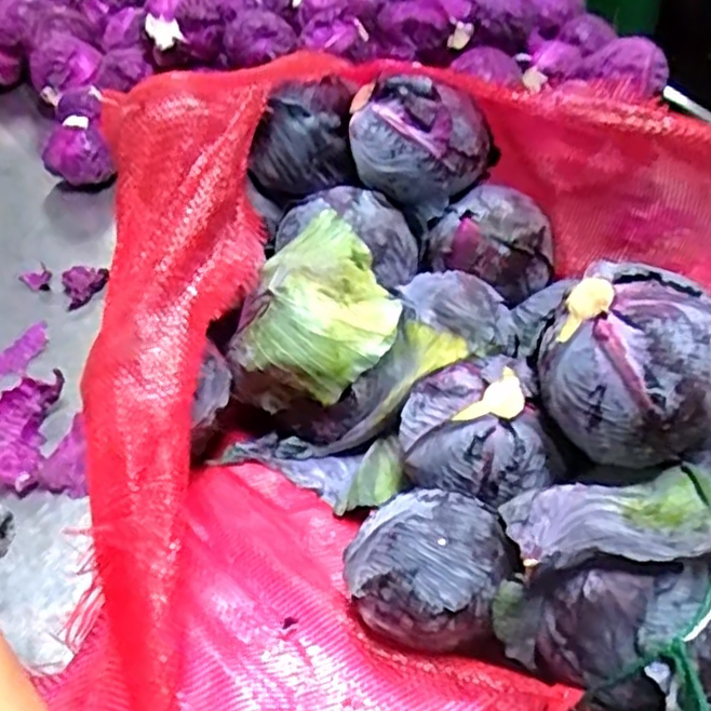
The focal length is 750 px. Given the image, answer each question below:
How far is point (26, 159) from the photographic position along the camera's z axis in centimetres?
109.4

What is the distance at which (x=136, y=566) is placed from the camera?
505mm

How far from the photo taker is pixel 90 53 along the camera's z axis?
1.181 meters

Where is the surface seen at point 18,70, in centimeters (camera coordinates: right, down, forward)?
(-55.9, -47.3, 124.2)

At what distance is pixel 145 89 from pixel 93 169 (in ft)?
1.100

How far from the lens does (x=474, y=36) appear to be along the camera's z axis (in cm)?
111.0

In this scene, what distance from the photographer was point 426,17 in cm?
109.6

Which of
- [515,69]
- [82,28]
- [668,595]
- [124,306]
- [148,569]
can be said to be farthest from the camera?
[82,28]

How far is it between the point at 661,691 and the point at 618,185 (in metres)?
0.646

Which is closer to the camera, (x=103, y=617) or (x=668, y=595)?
(x=668, y=595)

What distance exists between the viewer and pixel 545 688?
1.597 feet

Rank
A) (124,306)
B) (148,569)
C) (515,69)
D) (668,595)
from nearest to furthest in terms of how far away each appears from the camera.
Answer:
(668,595)
(148,569)
(124,306)
(515,69)

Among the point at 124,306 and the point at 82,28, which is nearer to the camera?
the point at 124,306

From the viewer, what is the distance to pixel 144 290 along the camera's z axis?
0.634 m

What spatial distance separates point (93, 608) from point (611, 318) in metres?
0.399

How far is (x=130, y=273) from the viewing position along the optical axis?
25.68 inches

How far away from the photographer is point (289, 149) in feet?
2.514

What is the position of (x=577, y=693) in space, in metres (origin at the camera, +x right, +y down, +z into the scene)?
(0.141, 0.214, 0.474)

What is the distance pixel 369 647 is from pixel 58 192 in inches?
30.17

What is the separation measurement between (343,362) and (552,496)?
20.8cm

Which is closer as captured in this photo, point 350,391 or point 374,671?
point 374,671

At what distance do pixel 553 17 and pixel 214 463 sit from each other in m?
0.981

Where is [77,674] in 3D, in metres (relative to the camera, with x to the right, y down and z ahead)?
(-0.189, 0.217, 0.508)
